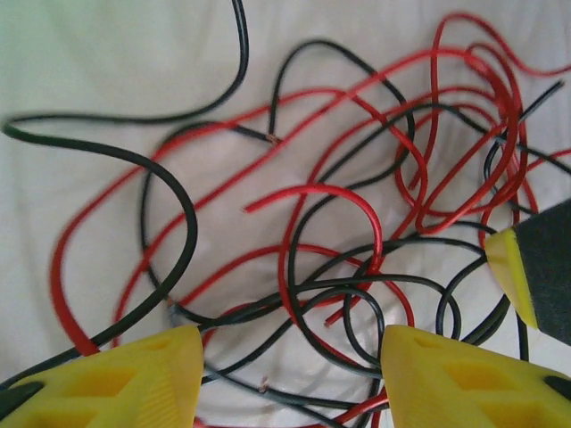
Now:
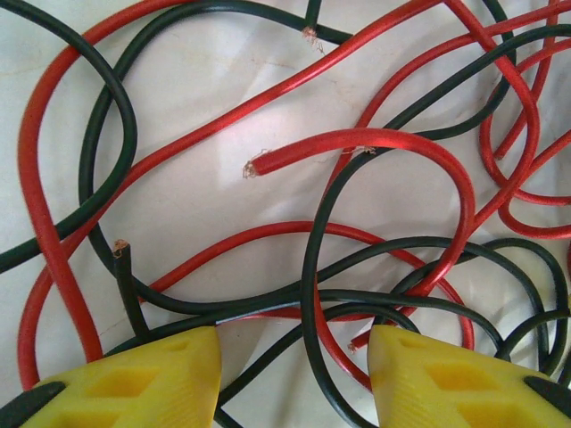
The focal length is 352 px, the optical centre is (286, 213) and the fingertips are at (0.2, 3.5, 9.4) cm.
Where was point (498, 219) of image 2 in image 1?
[414, 227]
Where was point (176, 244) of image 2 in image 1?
[197, 269]
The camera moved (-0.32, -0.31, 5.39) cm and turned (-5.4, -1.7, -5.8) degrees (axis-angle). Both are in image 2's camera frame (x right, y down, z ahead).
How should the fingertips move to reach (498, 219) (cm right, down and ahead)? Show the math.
In image 1: (414, 227)
Lens distortion: small
Without the rotation = (414, 227) rotated by (5.4, 1.7, 5.8) degrees = (425, 207)
Shift in x = 425 - 498 = -73 px
Pixels from centre = 425 - 286 = 139 px
Depth = (focal length * move right - pixels from centre * move ahead) / shift = (352 * (-0.32) - 139 * 5.39) / (-73) = (-112.64 - 749.21) / (-73) = -861.85 / (-73) = 11.8 cm
Right of the camera = (x - centre x) * depth / focal length = (498 - 286) * 11.8 / 352 = 7.1 cm
Down from the camera = (y - centre y) * depth / focal length = (219 - 213) * 11.8 / 352 = 0.2 cm
Offset = (right, down, depth) - fingertips = (7.1, 0.2, 11.8) - (0.2, 3.5, 9.4) = (6.9, -3.3, 2.4) cm
Would closing now pinch that exact spot? no
